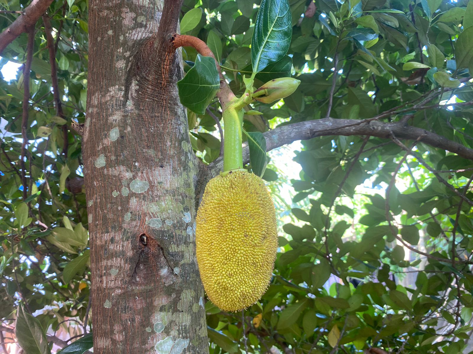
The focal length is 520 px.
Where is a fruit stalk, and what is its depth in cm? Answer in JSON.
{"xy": [233, 138], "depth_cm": 85.8}
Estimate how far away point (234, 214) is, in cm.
86.6
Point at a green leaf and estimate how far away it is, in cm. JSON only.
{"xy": [199, 85], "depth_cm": 78.8}
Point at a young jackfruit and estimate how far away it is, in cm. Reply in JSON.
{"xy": [236, 239], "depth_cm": 85.4}
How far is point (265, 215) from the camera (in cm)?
88.9
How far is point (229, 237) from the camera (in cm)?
85.6
